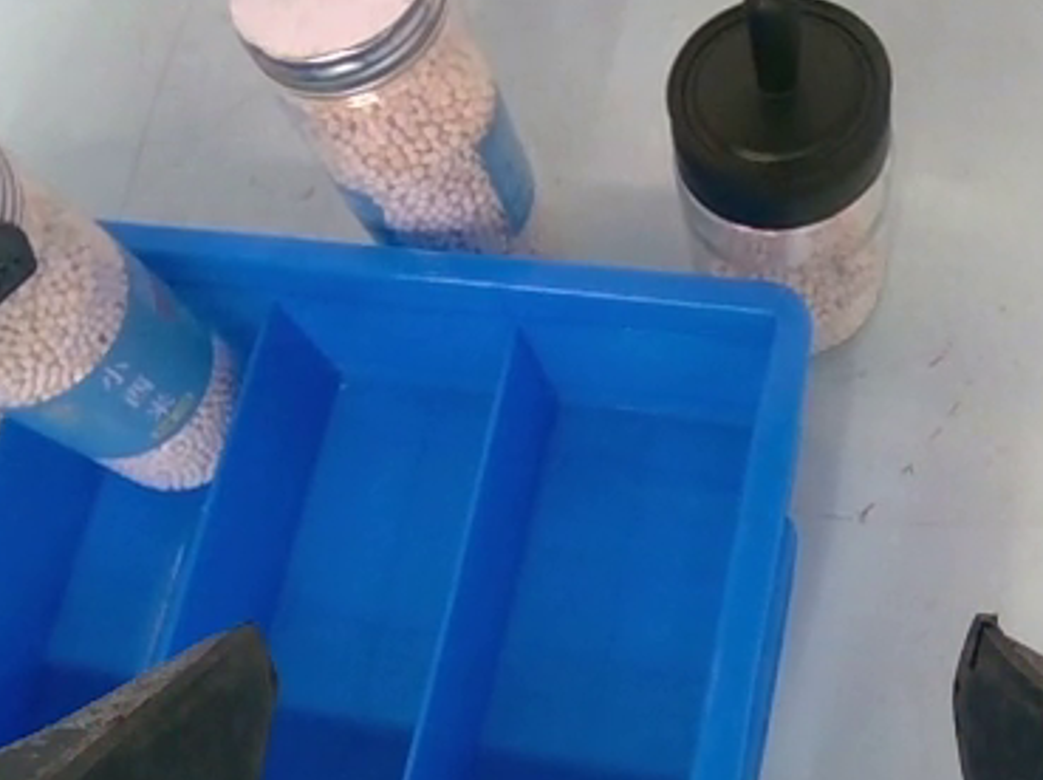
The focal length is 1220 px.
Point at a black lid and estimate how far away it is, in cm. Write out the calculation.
Pixel: (781, 74)
Edges: (696, 195), (864, 27)
Size in pixels = √((864 - 696)² + (195 - 27)²) = 238 px
Actual size ≈ 6.4 cm
Depth = focal length × actual size / size in pixels = 1220 × 6.4 / 238 = 32.8 cm
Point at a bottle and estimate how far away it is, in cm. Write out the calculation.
Pixel: (357, 38)
Edges: (300, 127), (477, 45)
Size in pixels = √((477 - 300)² + (127 - 45)²) = 195 px
Actual size ≈ 5.4 cm
Depth = focal length × actual size / size in pixels = 1220 × 5.4 / 195 = 33.8 cm
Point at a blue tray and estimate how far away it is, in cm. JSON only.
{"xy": [490, 527], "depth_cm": 37.7}
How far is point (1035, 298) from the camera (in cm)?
41.5
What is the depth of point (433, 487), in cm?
42.4
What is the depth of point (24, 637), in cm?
41.6
